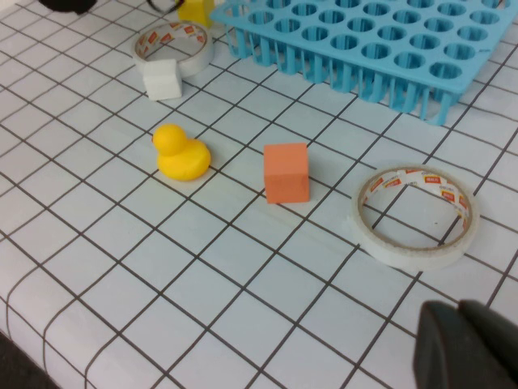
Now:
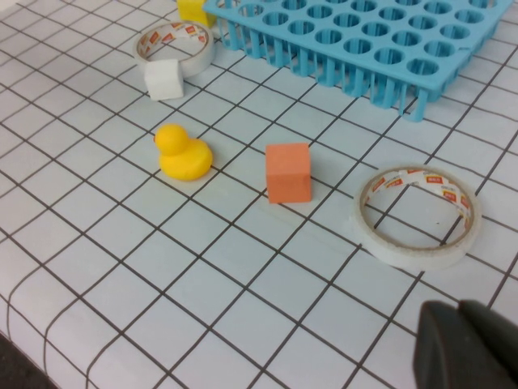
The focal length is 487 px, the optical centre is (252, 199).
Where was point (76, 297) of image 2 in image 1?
[73, 298]
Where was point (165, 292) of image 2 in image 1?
[163, 293]
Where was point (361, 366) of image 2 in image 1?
[359, 367]
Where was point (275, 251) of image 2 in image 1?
[273, 251]
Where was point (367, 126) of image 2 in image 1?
[366, 125]
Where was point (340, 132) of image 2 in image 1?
[338, 132]
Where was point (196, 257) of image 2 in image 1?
[194, 257]
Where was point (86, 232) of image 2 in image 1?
[83, 233]
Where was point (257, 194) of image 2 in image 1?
[255, 194]
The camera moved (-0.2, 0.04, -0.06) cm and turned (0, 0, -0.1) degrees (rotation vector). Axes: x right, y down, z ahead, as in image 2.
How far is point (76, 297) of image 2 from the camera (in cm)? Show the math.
Same point in image 1: (73, 298)
Lens distortion: small
Without the rotation = (73, 298) rotated by (0, 0, 0.1) degrees = (73, 298)
Disparity in x = 73 - 76 = -3 px, too small to triangulate
Depth ~ 37.1 cm
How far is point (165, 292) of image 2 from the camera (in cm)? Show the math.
Same point in image 1: (163, 293)
Lens distortion: small
Without the rotation = (163, 293) rotated by (0, 0, 0.1) degrees = (163, 293)
Disparity in x = 163 - 165 = -2 px, too small to triangulate
Depth ~ 36.6 cm
